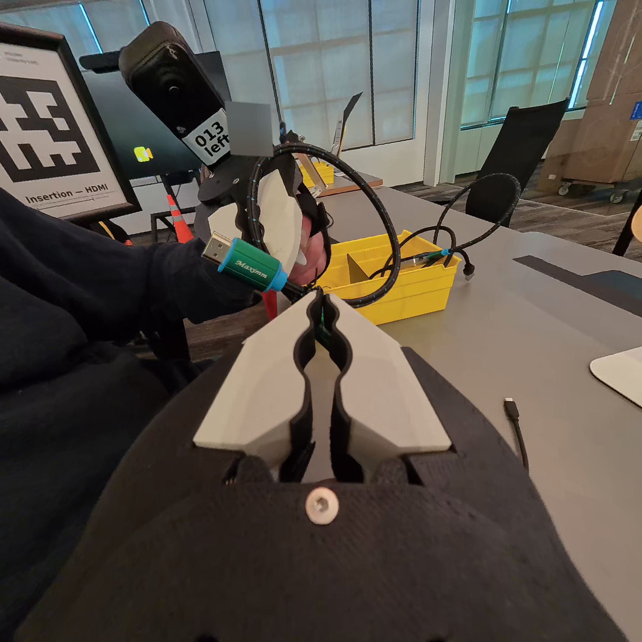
How much distance separates the camera from the spot at column 79, row 270? Answer in a sentence. -> I'd say 32 cm.
farther from camera: the spot at column 447, row 245 or the spot at column 582, row 37? Answer in a sentence. -> The spot at column 582, row 37 is further away.
depth from camera for the spot at column 271, row 220
Answer in a sentence. -> It's 17 cm away.
Camera distance of the spot at column 395, row 109? Answer in a sentence. -> That's 444 cm.
Work out how far the spot at column 579, row 227 is from the camera's viewpoint. Answer in a sentence. -> It's about 243 cm away.
The spot at column 563, row 83 — depth? Tell me briefly. -> Roughly 416 cm.
what is distance between the spot at column 582, row 37 and the spot at column 271, row 220
Answer in a sentence. -> I get 678 cm.
